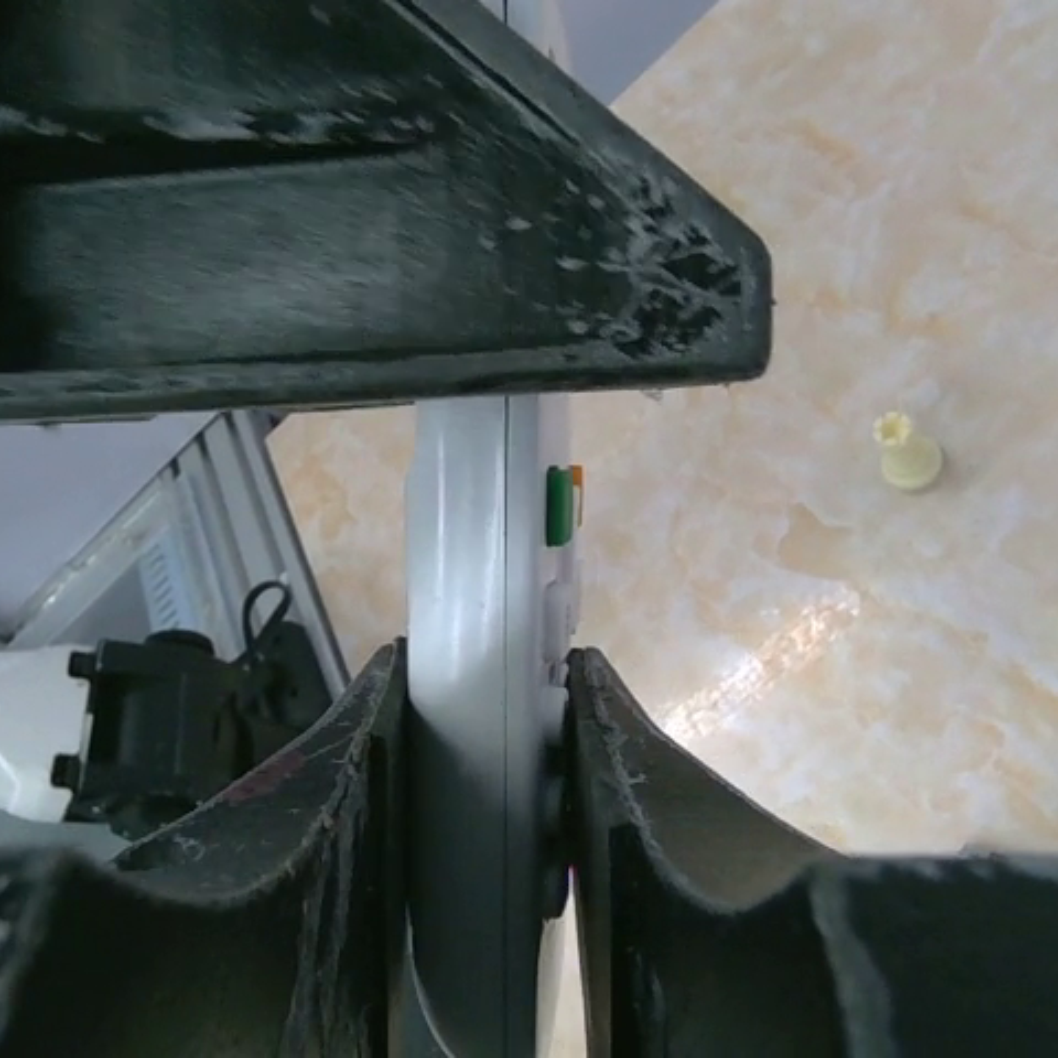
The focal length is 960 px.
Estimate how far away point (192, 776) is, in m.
0.41
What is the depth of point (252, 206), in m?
0.08
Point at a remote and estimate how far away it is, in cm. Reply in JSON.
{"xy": [477, 574], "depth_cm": 11.0}
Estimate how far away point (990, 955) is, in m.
0.03
